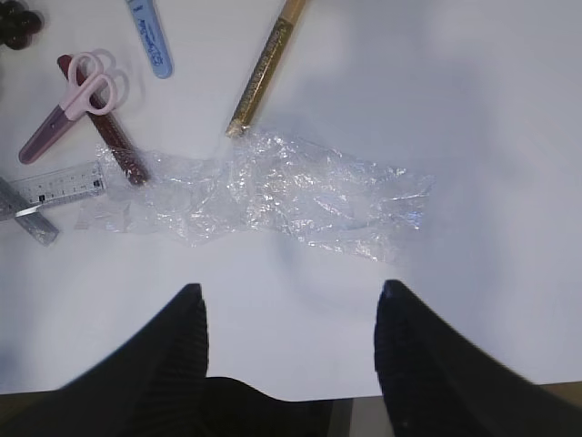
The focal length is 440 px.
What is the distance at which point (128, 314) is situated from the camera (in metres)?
0.39

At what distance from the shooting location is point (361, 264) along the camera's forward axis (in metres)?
0.34

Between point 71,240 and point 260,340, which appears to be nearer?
point 260,340

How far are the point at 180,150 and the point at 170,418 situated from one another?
307mm

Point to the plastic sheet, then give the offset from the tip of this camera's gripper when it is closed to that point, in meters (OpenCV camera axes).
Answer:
(274,191), offset (-0.014, -0.034, 0.236)

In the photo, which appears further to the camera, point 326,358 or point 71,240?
point 71,240

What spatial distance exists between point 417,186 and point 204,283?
0.619 feet

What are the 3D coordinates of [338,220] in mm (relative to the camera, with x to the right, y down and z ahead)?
(35, 15, 346)

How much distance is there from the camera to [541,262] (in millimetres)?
315

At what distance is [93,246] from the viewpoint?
1.289 feet

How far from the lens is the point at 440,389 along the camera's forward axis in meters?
0.07

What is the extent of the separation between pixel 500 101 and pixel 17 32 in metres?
0.40

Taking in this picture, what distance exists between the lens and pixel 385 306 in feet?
0.35

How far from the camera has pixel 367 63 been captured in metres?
0.34

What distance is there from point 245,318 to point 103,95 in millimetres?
223

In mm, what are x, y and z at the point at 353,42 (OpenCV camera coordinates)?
(46, -121, 341)

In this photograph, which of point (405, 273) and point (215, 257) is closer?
point (405, 273)

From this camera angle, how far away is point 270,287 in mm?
359
